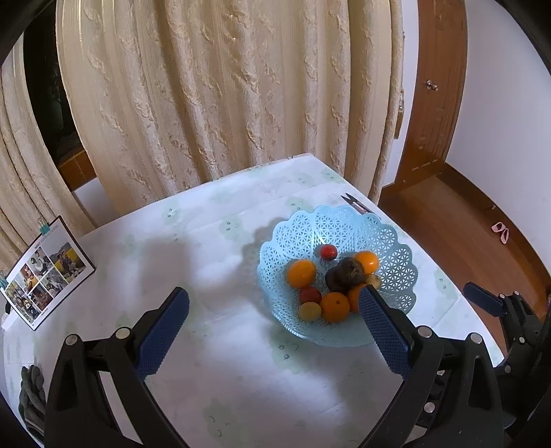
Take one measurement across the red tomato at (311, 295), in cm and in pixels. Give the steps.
True size ≈ 2.8 cm
Edge pixels: (299, 295), (321, 295)
Apparent size = 321 − 299 = 22 px
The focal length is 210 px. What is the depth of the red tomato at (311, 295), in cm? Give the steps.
Depth = focal length × true size ÷ apparent size = 210 × 2.8 ÷ 22 = 26.7 cm
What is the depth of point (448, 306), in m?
0.23
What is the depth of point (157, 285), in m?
0.31
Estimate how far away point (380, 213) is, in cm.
38.8
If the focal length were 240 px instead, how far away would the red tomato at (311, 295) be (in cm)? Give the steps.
Depth = focal length × true size ÷ apparent size = 240 × 2.8 ÷ 22 = 30.5 cm
